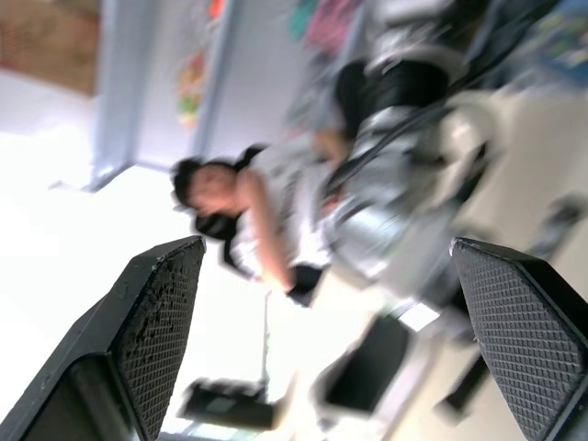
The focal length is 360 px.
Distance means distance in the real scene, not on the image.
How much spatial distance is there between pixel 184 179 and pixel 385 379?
3.198 feet

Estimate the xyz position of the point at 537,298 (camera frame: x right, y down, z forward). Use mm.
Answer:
(45, 14, 66)

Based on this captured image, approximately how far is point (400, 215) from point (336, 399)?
0.219m

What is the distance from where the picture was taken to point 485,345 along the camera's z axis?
0.088 m

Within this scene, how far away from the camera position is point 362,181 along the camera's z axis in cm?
22.2

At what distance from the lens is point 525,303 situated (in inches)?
2.75

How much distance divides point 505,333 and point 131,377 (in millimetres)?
75

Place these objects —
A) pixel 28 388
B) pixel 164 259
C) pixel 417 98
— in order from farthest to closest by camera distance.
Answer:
pixel 417 98 → pixel 164 259 → pixel 28 388

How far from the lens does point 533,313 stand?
67 millimetres

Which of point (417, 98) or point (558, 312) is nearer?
point (558, 312)

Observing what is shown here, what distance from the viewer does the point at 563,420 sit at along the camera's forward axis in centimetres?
6.3

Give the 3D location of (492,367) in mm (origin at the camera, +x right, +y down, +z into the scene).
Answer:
(46, 34, 84)

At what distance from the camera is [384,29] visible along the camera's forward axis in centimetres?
25.6

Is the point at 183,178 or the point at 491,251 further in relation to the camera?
the point at 183,178

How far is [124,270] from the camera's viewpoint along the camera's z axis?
72mm

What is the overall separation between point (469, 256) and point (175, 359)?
0.076 m

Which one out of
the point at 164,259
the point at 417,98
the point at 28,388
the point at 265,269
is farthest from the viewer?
the point at 265,269

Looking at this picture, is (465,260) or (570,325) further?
(465,260)

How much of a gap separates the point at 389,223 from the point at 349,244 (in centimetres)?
2.6

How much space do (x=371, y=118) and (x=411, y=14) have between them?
7.4cm

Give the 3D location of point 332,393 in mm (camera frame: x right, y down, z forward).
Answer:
(34, 162, 340)

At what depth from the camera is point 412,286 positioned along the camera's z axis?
192 millimetres

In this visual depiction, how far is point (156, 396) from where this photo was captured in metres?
0.069
